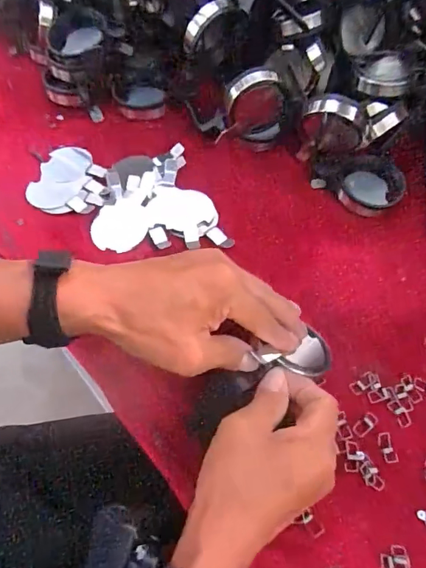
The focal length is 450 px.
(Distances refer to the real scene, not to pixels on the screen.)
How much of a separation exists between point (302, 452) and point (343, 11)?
0.463 m

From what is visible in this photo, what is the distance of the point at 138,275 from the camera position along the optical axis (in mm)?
304

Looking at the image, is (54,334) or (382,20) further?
(382,20)

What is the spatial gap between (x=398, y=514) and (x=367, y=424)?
0.226ft

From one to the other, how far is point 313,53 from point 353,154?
0.394 feet

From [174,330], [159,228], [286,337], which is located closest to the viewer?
[174,330]

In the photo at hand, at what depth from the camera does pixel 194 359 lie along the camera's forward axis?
0.950 ft

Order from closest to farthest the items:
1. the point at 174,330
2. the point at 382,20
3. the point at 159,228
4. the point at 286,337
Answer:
the point at 174,330 → the point at 286,337 → the point at 159,228 → the point at 382,20

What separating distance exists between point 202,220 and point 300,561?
30.7cm

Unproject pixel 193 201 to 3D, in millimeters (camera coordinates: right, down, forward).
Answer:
(-19, -79, 463)

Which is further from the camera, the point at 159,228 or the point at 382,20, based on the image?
the point at 382,20

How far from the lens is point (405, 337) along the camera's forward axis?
0.407 metres

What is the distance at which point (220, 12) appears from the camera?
1.564ft

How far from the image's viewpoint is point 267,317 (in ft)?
1.066

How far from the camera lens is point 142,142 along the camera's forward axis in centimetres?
53.3

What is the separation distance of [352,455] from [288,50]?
0.442 meters

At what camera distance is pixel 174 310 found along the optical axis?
285 mm

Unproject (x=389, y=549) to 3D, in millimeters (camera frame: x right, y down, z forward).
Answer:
(130, 196, 316)

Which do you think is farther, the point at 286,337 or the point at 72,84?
the point at 72,84

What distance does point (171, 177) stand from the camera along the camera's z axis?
479 millimetres

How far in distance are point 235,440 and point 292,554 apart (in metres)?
0.111

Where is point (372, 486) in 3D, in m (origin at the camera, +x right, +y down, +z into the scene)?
(0.123, 0.159, 0.337)

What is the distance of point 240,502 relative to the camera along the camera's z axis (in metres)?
0.254
